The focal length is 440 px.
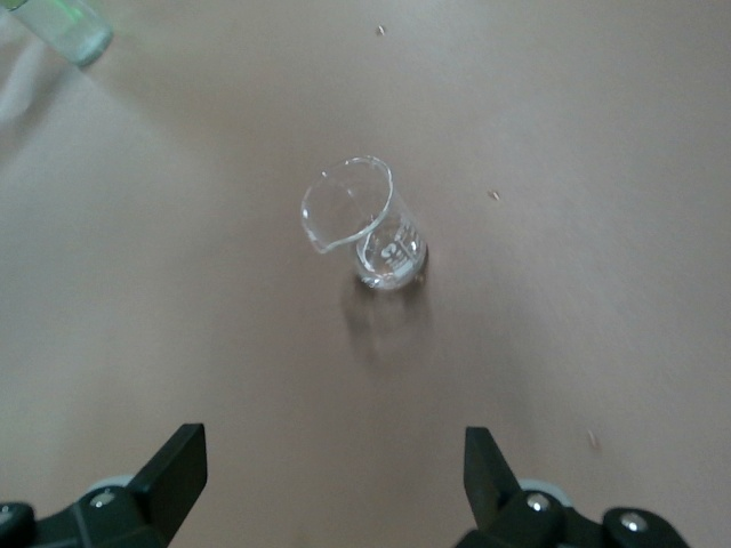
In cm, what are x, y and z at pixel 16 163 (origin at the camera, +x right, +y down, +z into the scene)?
(-43.4, -13.8, 54.0)

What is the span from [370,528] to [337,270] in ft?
0.46

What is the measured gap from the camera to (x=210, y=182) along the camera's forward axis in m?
0.36

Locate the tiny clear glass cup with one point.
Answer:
[366,232]

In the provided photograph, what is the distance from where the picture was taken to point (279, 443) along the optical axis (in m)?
0.24

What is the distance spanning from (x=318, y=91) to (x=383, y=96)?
0.06 meters

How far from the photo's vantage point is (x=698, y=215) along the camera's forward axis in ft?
0.65

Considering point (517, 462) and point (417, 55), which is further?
point (417, 55)

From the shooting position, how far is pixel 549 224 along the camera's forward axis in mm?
225

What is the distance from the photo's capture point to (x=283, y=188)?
0.32m

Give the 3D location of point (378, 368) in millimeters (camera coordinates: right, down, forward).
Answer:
(5, 49, 233)

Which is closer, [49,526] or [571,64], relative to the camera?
[49,526]

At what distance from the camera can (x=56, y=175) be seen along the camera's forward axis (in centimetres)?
48.3

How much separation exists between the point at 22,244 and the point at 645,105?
551 mm

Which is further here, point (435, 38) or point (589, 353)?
point (435, 38)

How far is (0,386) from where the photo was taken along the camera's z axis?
0.37m

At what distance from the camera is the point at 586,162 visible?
23.0cm

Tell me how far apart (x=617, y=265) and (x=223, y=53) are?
16.29 inches
